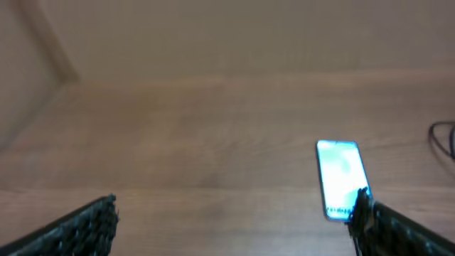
Input: Would you say the phone at <343, 178> is left or right of the gripper?
Output: right
Input: Need depth of the phone at <343, 178> from the camera.
Output: 15.5 inches
